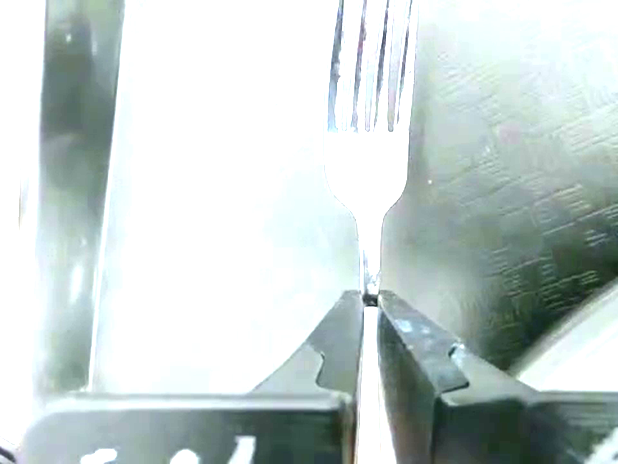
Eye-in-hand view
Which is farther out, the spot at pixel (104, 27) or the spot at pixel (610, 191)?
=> The spot at pixel (104, 27).
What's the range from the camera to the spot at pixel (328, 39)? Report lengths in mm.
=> 123 millimeters.
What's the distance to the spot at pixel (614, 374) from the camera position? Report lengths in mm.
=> 110 millimeters.
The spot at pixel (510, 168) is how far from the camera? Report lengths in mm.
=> 113 millimeters.
